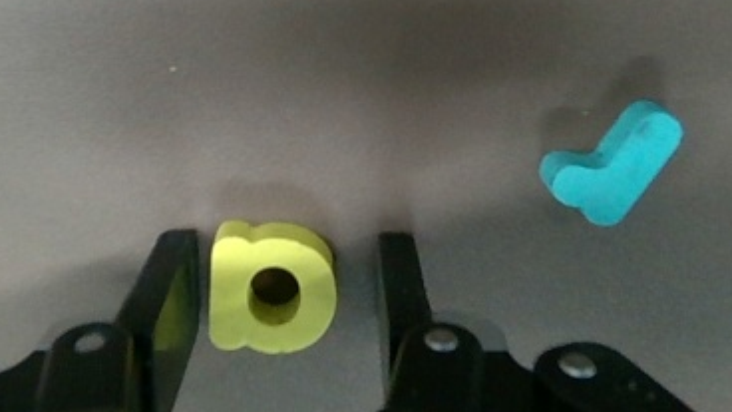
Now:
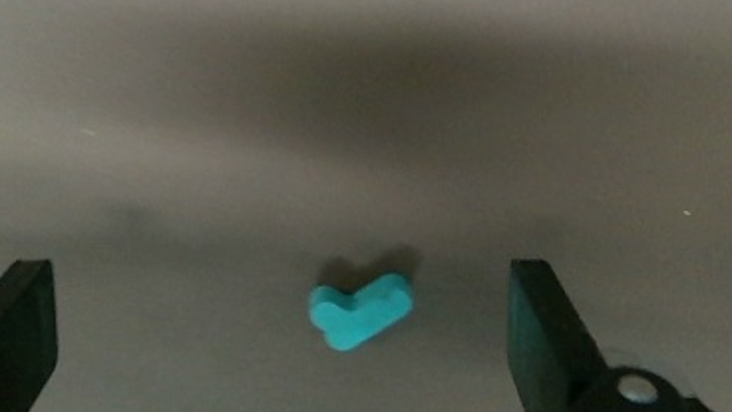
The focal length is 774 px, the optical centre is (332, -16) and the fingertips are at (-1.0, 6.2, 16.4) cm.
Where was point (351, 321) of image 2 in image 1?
[609, 181]
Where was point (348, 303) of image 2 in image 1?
[594, 160]
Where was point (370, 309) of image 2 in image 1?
[630, 154]
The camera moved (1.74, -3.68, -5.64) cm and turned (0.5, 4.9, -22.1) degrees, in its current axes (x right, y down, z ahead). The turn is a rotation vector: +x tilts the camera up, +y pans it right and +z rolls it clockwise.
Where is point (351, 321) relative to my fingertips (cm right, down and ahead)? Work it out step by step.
Same point in image 1: (609, 181)
Lens distortion: small
Without the rotation = (609, 181) rotated by (-0.5, -4.9, 22.1) degrees = (446, 259)
Parallax in x = 446 - 351 = 95 px
Pixels from centre = 446 - 332 = 114 px
Depth = (focal length * move right - pixels from centre * move ahead) / parallax = (774 * 1.74 - 114 * (-5.64)) / 95 = (1346.76 - (-642.96)) / 95 = 1989.72 / 95 = 20.9 cm
Right of the camera = (x - centre x) * depth / focal length = (351 - 332) * 20.9 / 774 = 0.5 cm
Down from the camera = (y - centre y) * depth / focal length = (321 - (-16)) * 20.9 / 774 = 9.1 cm
From the fingertips = (right, down, depth) - fingertips = (0.5, 9.1, 20.9) - (-1.0, 6.2, 16.4) = (1.5, 2.9, 4.5) cm
If I closed now, would that point be between the fingertips? no
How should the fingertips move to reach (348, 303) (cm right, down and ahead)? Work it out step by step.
Same point in image 1: (594, 160)
Lens distortion: small
Without the rotation = (594, 160) rotated by (-0.5, -4.9, 22.1) degrees = (440, 235)
Parallax in x = 440 - 348 = 92 px
Pixels from centre = 440 - 332 = 108 px
Depth = (focal length * move right - pixels from centre * move ahead) / parallax = (774 * 1.74 - 108 * (-5.64)) / 92 = (1346.76 - (-609.12)) / 92 = 1955.88 / 92 = 21.3 cm
Right of the camera = (x - centre x) * depth / focal length = (348 - 332) * 21.3 / 774 = 0.4 cm
Down from the camera = (y - centre y) * depth / focal length = (303 - (-16)) * 21.3 / 774 = 8.8 cm
From the fingertips = (right, down, depth) - fingertips = (0.4, 8.8, 21.3) - (-1.0, 6.2, 16.4) = (1.4, 2.6, 4.9) cm
If I closed now, would that point be between the fingertips? no
